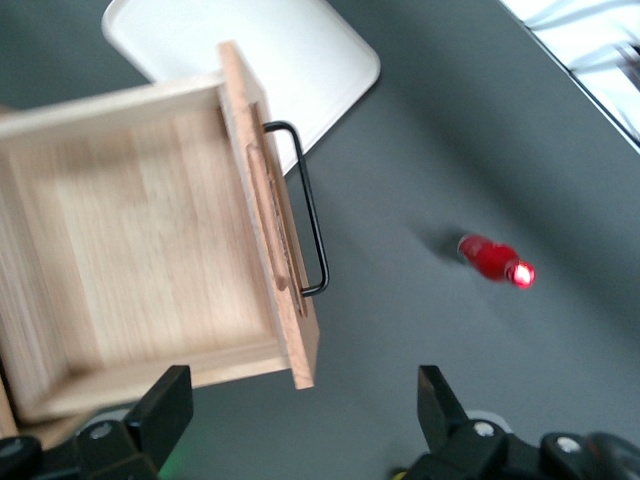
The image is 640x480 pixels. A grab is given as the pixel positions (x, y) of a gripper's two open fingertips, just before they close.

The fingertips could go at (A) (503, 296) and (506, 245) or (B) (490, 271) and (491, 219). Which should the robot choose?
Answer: A

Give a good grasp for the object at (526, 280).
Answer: [[490, 292], [535, 248]]

